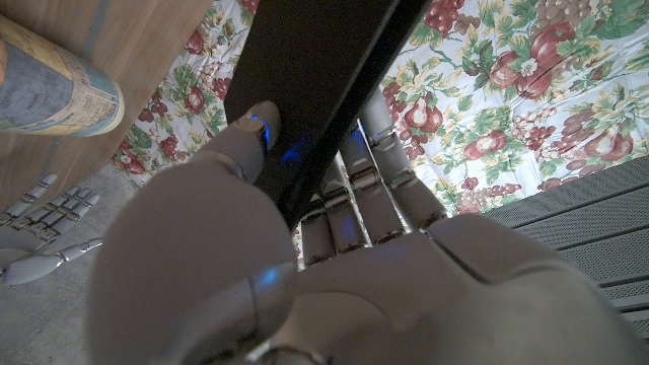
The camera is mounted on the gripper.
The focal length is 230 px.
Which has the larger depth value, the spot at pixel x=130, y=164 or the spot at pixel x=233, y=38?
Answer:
spot at pixel x=130, y=164
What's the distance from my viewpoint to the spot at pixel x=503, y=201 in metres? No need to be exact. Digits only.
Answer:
0.65
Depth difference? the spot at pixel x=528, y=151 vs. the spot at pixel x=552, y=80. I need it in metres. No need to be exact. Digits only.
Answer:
0.08
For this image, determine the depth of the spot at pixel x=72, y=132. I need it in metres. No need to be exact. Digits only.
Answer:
0.33
